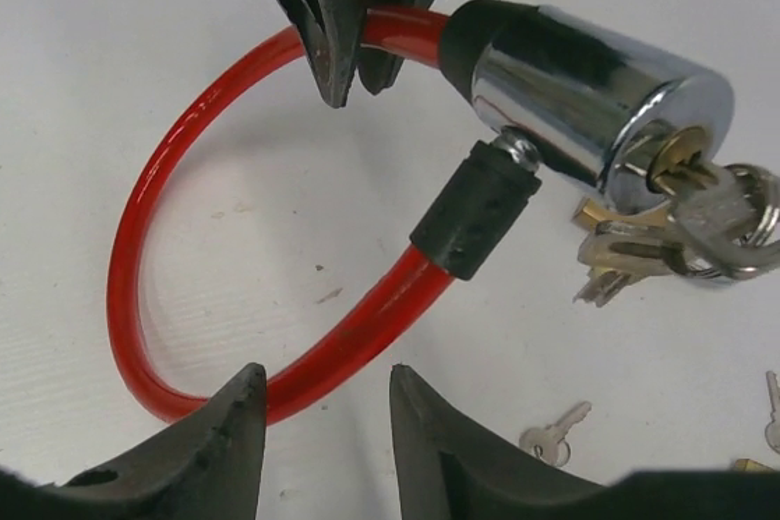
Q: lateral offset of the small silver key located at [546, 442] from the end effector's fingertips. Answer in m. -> Right by 0.103 m.
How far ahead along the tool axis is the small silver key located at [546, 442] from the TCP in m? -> 0.036 m.
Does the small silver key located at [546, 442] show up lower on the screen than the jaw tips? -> Yes.
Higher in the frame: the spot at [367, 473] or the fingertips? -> The fingertips.
